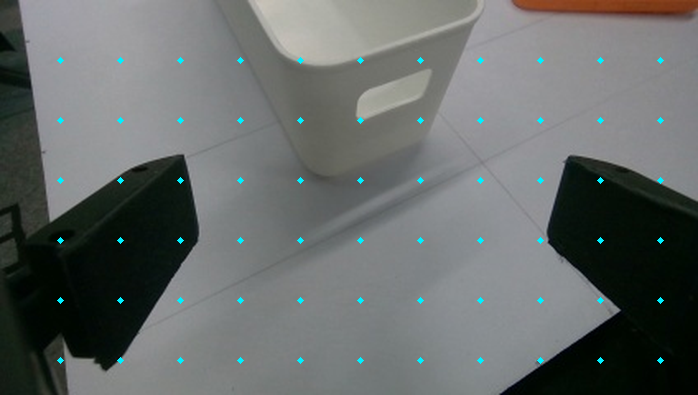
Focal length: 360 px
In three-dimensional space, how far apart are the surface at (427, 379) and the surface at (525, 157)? 15.1 cm.
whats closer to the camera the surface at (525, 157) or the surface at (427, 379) The surface at (427, 379).
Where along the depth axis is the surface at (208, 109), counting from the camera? 24.6 cm.
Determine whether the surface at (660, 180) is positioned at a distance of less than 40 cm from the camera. Yes.
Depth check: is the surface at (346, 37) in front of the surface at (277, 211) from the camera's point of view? No.
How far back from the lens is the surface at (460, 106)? 25.2 cm.
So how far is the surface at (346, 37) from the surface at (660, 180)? 23.9 cm.
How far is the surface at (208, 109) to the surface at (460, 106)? 17.6 cm.
